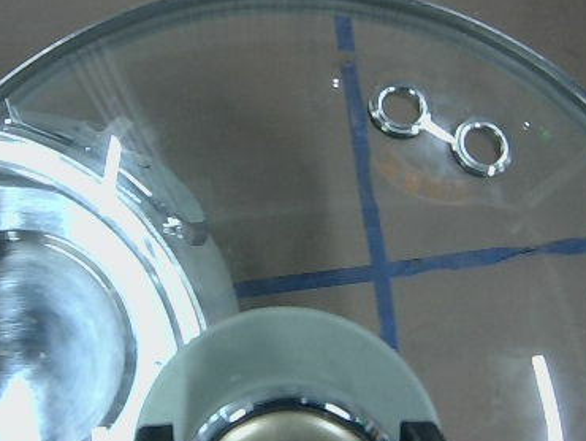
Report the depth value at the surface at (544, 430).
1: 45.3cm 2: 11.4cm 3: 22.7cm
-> 1: 45.3cm
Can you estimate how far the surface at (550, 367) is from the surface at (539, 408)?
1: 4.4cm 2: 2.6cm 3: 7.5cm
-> 2: 2.6cm
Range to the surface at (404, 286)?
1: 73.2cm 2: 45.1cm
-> 2: 45.1cm
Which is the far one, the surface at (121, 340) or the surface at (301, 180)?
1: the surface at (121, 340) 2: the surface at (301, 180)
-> 2: the surface at (301, 180)
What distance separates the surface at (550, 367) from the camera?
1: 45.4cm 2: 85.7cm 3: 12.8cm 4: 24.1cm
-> 1: 45.4cm
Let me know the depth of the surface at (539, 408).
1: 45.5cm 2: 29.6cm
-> 1: 45.5cm
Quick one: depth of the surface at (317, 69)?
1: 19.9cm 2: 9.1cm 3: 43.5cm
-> 3: 43.5cm
